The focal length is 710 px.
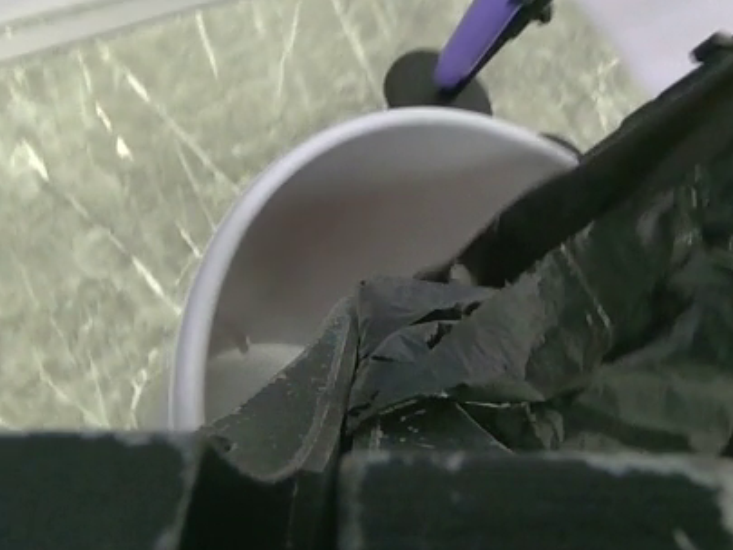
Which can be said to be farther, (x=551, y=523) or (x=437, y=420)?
(x=437, y=420)

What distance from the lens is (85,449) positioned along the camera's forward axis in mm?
36

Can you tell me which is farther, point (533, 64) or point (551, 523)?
point (533, 64)

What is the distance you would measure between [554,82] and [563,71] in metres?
0.028

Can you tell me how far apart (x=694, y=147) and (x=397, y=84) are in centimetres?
45.1

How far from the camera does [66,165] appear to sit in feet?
1.635

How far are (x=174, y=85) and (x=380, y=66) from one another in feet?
0.668

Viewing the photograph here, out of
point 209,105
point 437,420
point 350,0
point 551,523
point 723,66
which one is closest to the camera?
point 551,523

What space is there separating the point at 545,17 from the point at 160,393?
0.417m

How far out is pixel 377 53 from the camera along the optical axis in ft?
2.203

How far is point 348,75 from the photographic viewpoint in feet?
2.112

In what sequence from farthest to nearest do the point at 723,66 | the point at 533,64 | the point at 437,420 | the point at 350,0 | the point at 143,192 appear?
the point at 533,64, the point at 350,0, the point at 143,192, the point at 723,66, the point at 437,420

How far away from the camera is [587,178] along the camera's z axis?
9.63 inches

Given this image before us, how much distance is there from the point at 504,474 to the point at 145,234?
1.643 ft

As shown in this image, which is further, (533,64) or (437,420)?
(533,64)

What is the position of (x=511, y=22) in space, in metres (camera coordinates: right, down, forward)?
(0.117, -0.204, 0.556)

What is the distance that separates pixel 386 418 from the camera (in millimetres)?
87

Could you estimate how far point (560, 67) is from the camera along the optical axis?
79.2cm

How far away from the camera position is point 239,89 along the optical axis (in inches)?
23.05

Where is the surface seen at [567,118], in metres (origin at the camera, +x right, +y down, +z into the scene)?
(0.222, -0.173, 0.763)

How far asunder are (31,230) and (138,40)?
0.602 ft

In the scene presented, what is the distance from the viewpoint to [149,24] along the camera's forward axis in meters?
0.570

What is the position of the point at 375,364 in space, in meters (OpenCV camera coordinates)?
(0.001, 0.013, 0.107)
